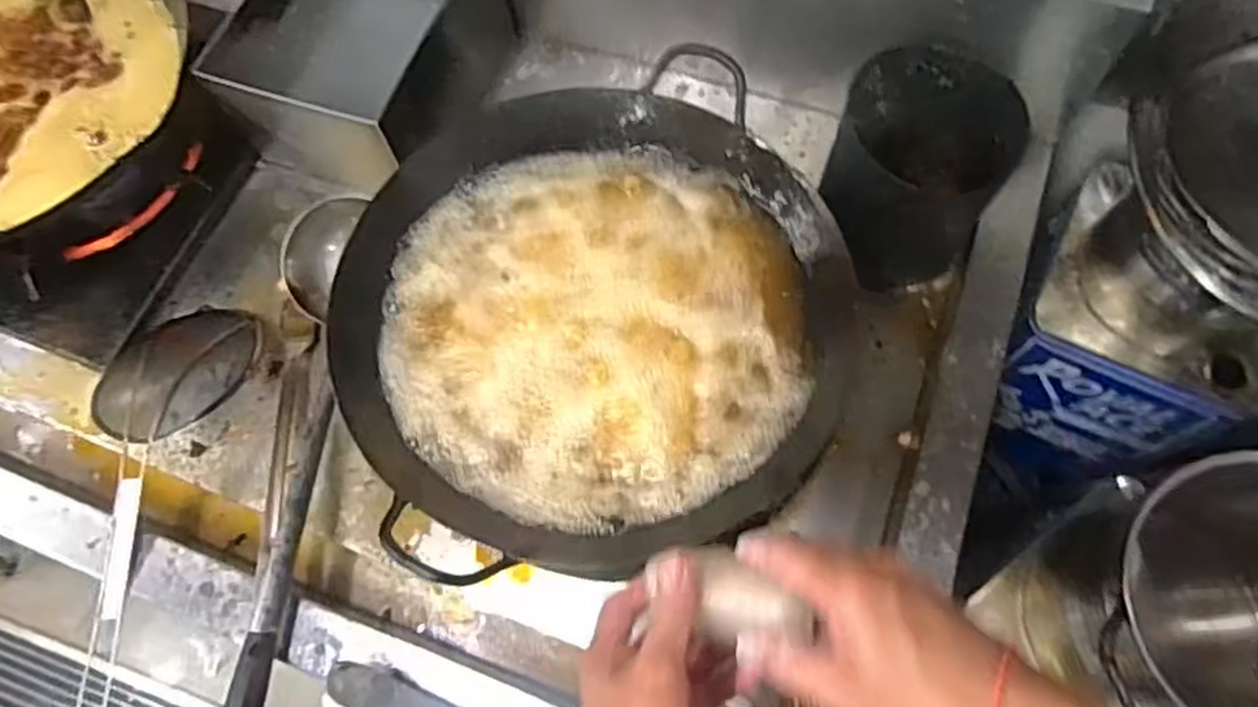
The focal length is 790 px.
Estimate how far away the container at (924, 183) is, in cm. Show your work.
Edge pixels: (924, 44), (924, 282)
Actual size ≈ 22.6 cm
Apparent size = 282 − 44 = 238 px
Depth = focal length × actual size / apparent size = 790 × 22.6 / 238 = 75.0 cm
